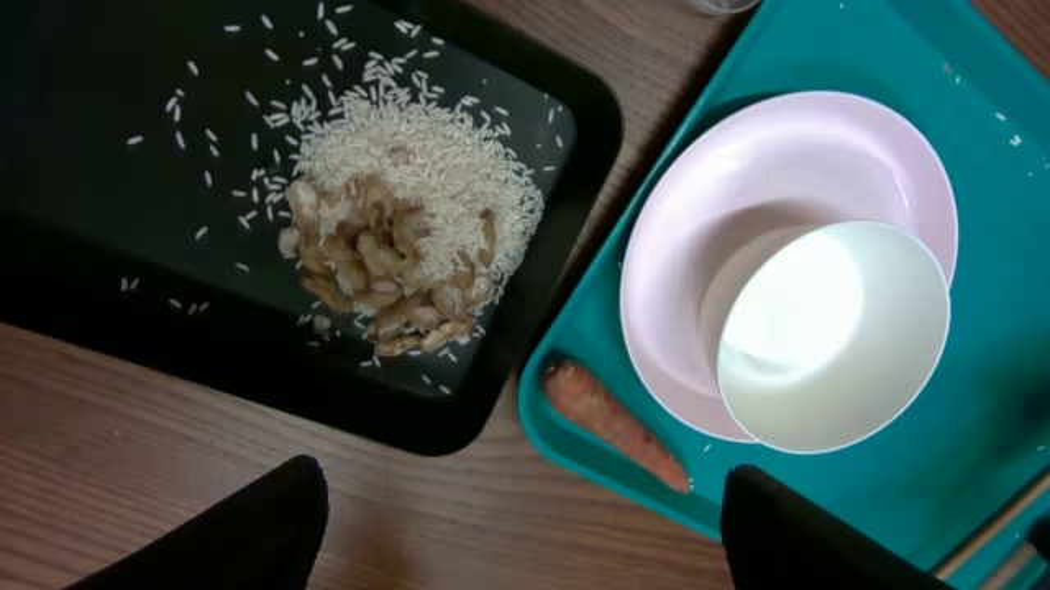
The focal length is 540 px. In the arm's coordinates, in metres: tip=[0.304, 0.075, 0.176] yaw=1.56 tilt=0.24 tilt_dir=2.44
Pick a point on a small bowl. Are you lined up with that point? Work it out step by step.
Small bowl: at (840, 312)
Spot straight below the gripper: (470, 275)
Offset right in the picture: about 0.203 m
Offset up in the picture: about -0.027 m
Picture right, in the arm's axes = (cos(yaw), sin(yaw)) = (cos(1.56), sin(1.56)) = (0.011, 1.000)
Picture up, in the arm's axes = (-sin(yaw), cos(yaw)) = (-1.000, 0.011)
Move = offset right * picture right + offset up * picture up = 0.203 * (0.011, 1.000) + (-0.027) * (-1.000, 0.011) = (0.029, 0.203) m
New position = tip + move = (0.304, 0.075) + (0.029, 0.203) = (0.333, 0.278) m
Length of the move = sqrt(0.029^2 + 0.203^2) = 0.205 m
Lined up (within 0.02 m)? 0.205 >= 0.02, so no
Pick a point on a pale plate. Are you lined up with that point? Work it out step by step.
Pale plate: at (814, 161)
Spot straight below the gripper: (470, 275)
Offset right in the picture: about 0.175 m
Offset up in the picture: about 0.054 m
Picture right, in the arm's axes = (cos(yaw), sin(yaw)) = (cos(1.56), sin(1.56)) = (0.011, 1.000)
Picture up, in the arm's axes = (-sin(yaw), cos(yaw)) = (-1.000, 0.011)
Move = offset right * picture right + offset up * picture up = 0.175 * (0.011, 1.000) + 0.054 * (-1.000, 0.011) = (-0.052, 0.176) m
New position = tip + move = (0.304, 0.075) + (-0.052, 0.176) = (0.252, 0.251) m
Length of the move = sqrt((-0.052)^2 + 0.176^2) = 0.184 m
Lined up (within 0.02 m)? 0.184 >= 0.02, so no
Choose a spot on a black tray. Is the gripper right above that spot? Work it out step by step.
Black tray: at (107, 202)
Spot straight below the gripper: (470, 275)
Offset right in the picture: about -0.159 m
Offset up in the picture: about 0.034 m
Picture right, in the arm's axes = (cos(yaw), sin(yaw)) = (cos(1.56), sin(1.56)) = (0.011, 1.000)
Picture up, in the arm's axes = (-sin(yaw), cos(yaw)) = (-1.000, 0.011)
Move = offset right * picture right + offset up * picture up = -0.159 * (0.011, 1.000) + 0.034 * (-1.000, 0.011) = (-0.036, -0.159) m
New position = tip + move = (0.304, 0.075) + (-0.036, -0.159) = (0.268, -0.084) m
Length of the move = sqrt((-0.036)^2 + (-0.159)^2) = 0.163 m
Lined up (within 0.02 m)? 0.163 >= 0.02, so no
